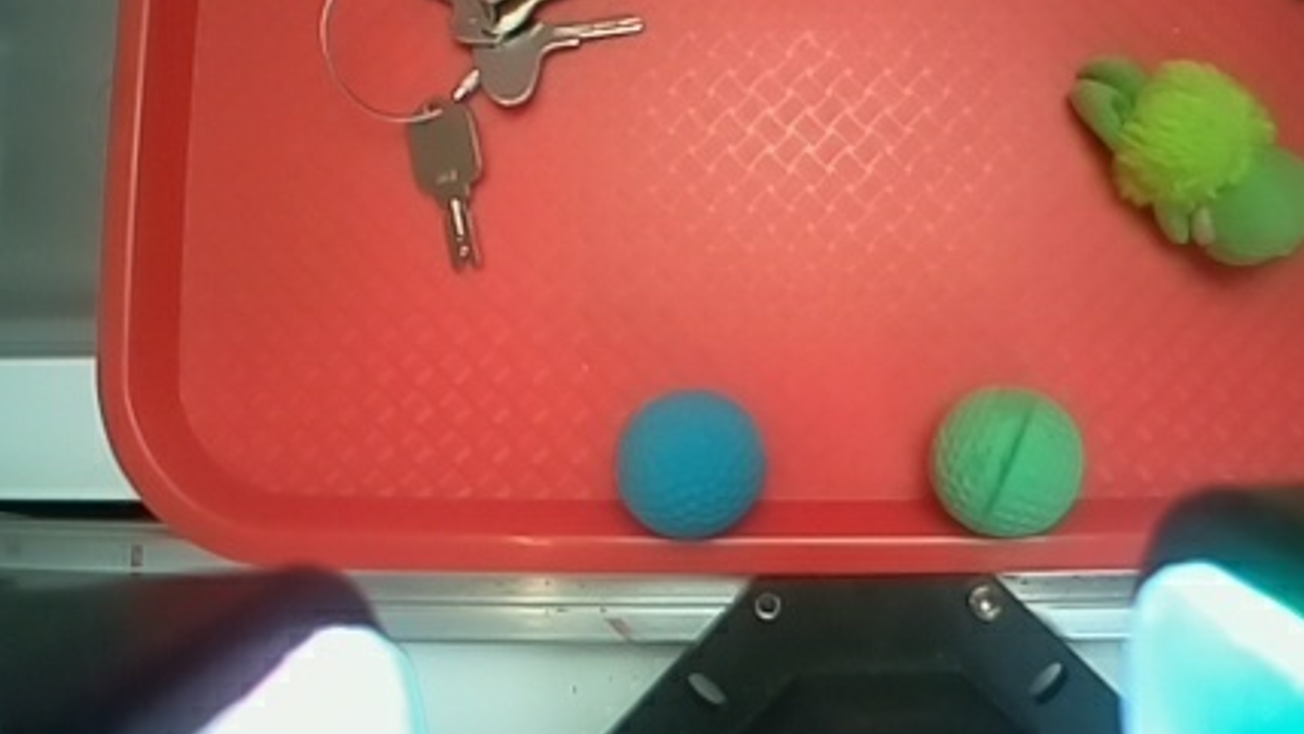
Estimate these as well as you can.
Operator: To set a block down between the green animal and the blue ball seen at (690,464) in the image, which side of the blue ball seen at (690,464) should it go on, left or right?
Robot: Right.
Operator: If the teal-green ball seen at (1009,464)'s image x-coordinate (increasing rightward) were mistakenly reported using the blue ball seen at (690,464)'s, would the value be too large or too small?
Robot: Too small.
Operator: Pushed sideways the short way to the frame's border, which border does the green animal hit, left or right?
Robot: Right.
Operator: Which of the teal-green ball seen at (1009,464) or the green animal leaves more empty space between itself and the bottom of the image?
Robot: The green animal.
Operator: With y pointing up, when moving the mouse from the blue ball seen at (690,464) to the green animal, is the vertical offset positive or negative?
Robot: Positive.
